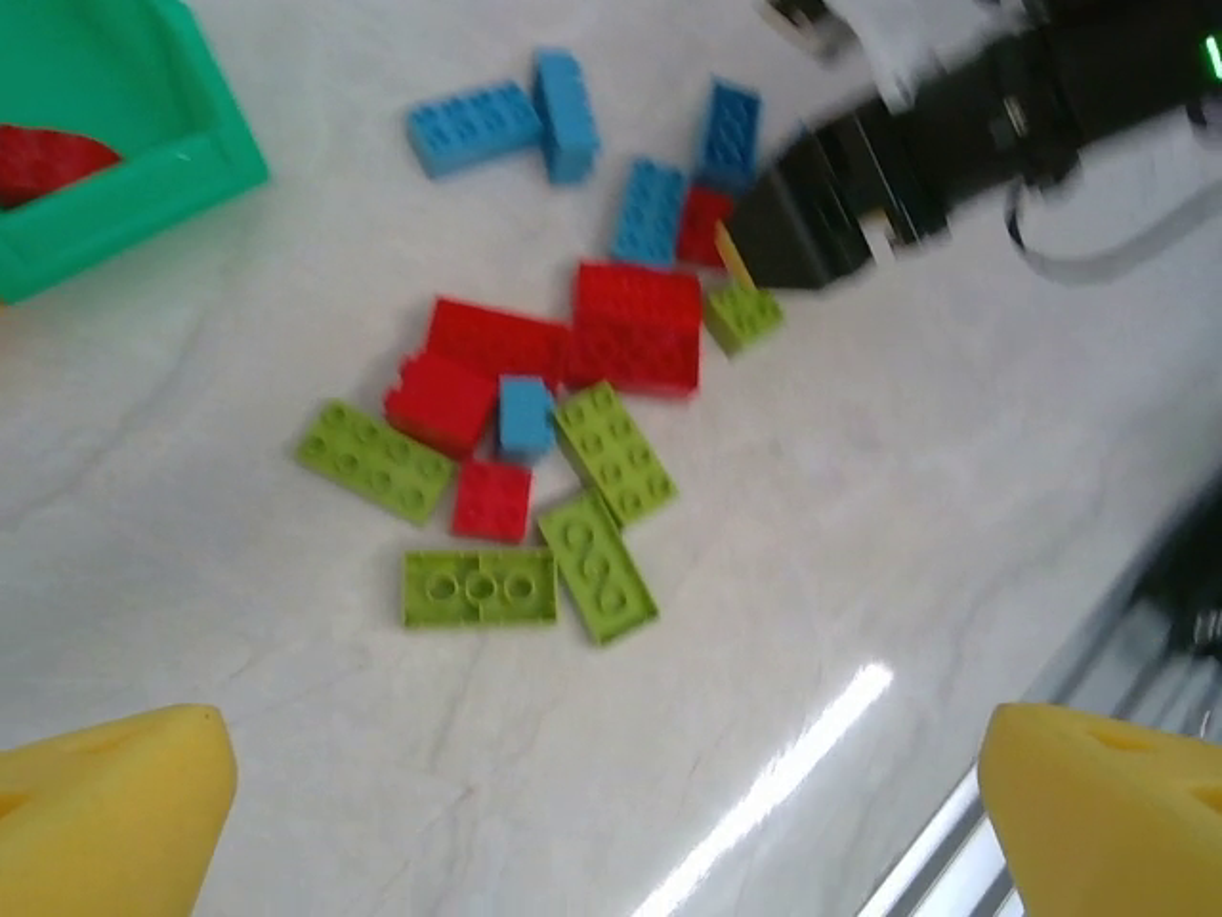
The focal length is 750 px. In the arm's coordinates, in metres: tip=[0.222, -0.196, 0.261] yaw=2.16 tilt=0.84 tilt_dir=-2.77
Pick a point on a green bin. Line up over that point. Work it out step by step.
Green bin: at (134, 182)
Going straight down, the gripper lands at: (467, 746)
Error right in the image: about -0.154 m
Error up in the image: about 0.218 m
Image right, in the arm's axes = (cos(yaw), sin(yaw)) = (cos(2.16), sin(2.16)) = (-0.556, 0.831)
Image up, in the arm's axes = (-sin(yaw), cos(yaw)) = (-0.831, -0.556)
Move = error right * image right + error up * image up = -0.154 * (-0.556, 0.831) + 0.218 * (-0.831, -0.556) = (-0.096, -0.249) m
New position = tip + move = (0.222, -0.196) + (-0.096, -0.249) = (0.126, -0.445) m
Distance to move = sqrt((-0.096)^2 + (-0.249)^2) = 0.267 m
Lined up before the move (within 0.02 m)? 0.267 >= 0.02, so no
